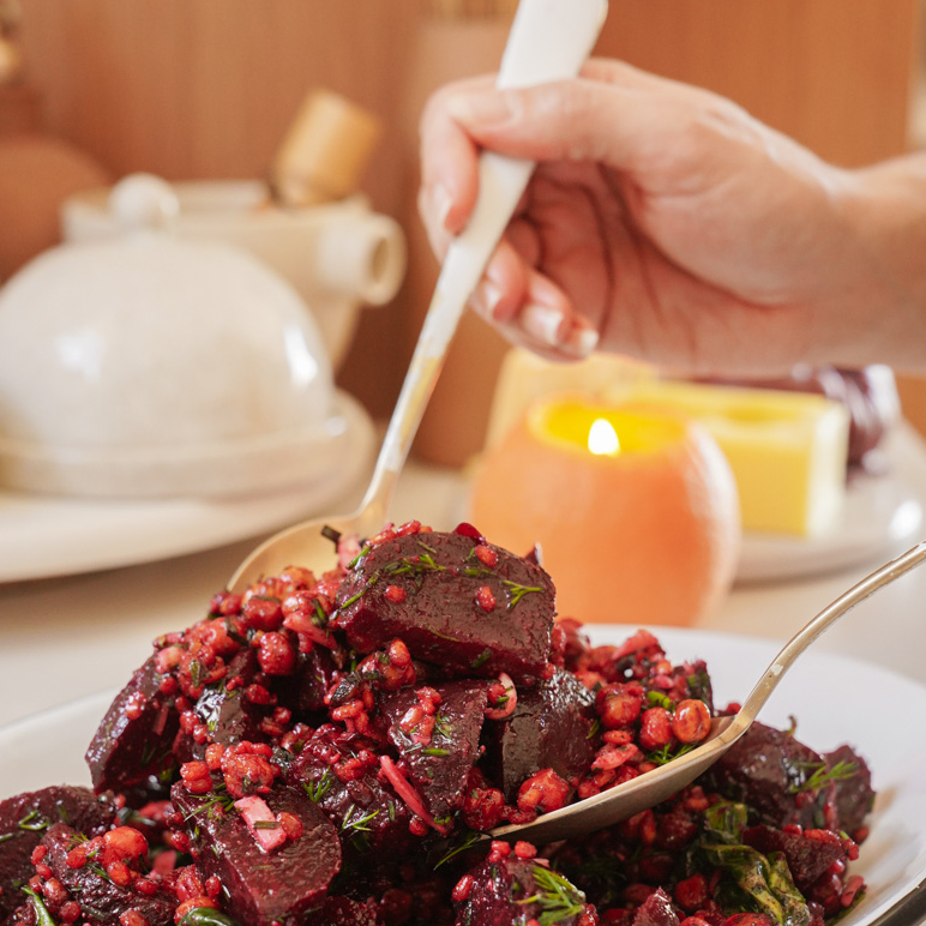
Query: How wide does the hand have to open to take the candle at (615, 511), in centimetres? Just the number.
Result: 9.1
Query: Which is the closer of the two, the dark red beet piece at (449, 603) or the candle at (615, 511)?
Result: dark red beet piece
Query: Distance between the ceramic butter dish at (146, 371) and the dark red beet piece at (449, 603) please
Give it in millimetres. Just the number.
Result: 278
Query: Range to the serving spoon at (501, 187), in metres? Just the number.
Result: 0.717
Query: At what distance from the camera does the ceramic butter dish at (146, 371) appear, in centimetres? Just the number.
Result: 77.8
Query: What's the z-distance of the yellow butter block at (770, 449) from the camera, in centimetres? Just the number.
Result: 80.2
